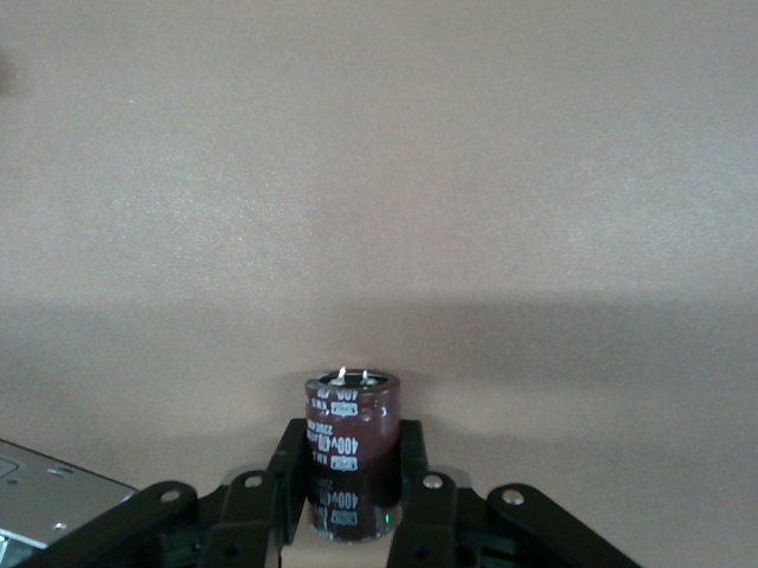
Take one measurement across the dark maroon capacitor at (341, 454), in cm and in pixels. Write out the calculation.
Real size ≈ 2.6 cm
Edges: (310, 454), (398, 454)
Size in the image = 398 - 310 = 88 px
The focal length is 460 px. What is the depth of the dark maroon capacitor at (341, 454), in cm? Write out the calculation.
Distance from the camera = focal length · real size / size in the image = 460 · 2.6 / 88 = 13.6 cm
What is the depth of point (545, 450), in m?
0.169
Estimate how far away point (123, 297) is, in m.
0.167
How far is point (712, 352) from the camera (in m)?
0.168
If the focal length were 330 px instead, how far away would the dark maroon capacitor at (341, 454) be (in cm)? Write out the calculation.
Distance from the camera = focal length · real size / size in the image = 330 · 2.6 / 88 = 9.8 cm
